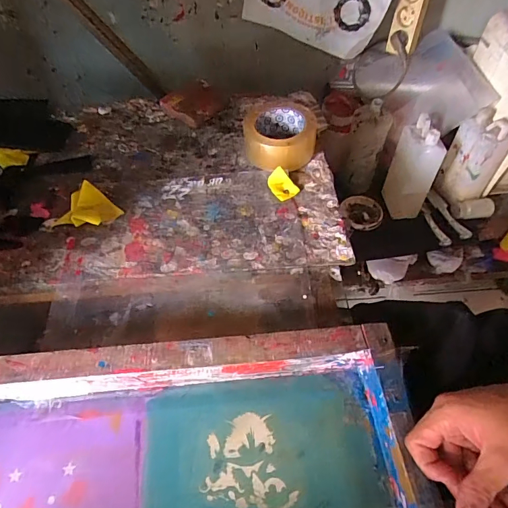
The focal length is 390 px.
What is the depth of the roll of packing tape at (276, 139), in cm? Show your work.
Edge pixels: (243, 134), (317, 134)
Real span ≈ 11.6 cm
Apparent span = 317 - 243 = 74 px
Distance from the camera = focal length · real span / apparent span = 390 · 11.6 / 74 = 61.1 cm
